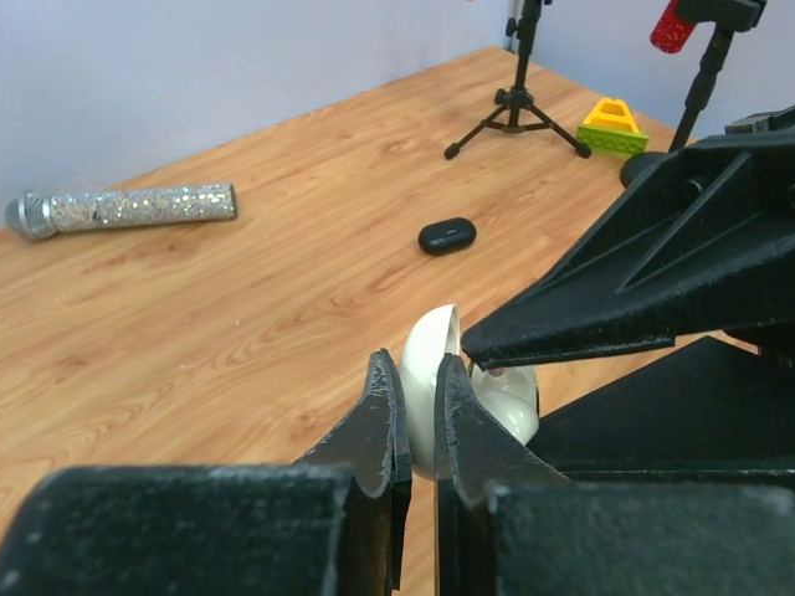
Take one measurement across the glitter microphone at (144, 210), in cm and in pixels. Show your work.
True size ≈ 23.2 cm
Edge pixels: (5, 217), (235, 207)
Apparent size = √((235 - 5)² + (217 - 207)²) = 230 px
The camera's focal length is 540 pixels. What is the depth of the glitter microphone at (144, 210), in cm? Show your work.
Depth = focal length · true size / apparent size = 540 · 23.2 / 230 = 54.5 cm
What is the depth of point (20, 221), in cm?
55.4
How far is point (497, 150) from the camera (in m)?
0.739
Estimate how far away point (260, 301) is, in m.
0.538
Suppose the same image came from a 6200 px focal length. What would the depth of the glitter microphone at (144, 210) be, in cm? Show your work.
Depth = focal length · true size / apparent size = 6200 · 23.2 / 230 = 625.4 cm
